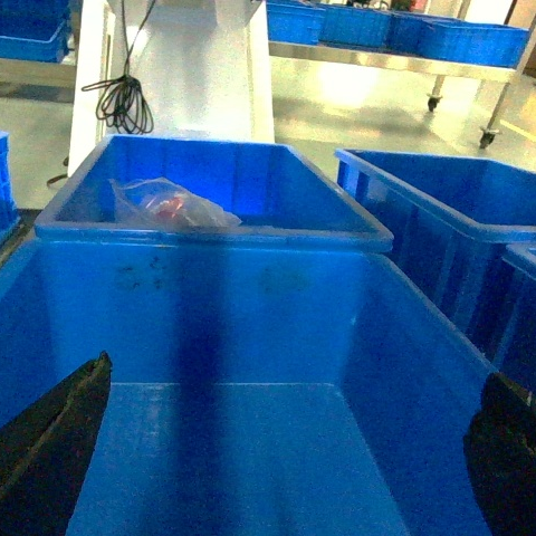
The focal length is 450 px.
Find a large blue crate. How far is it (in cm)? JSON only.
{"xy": [287, 206], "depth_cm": 80.6}
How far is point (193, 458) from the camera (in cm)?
39.1
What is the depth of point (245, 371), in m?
0.467
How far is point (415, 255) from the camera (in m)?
0.606
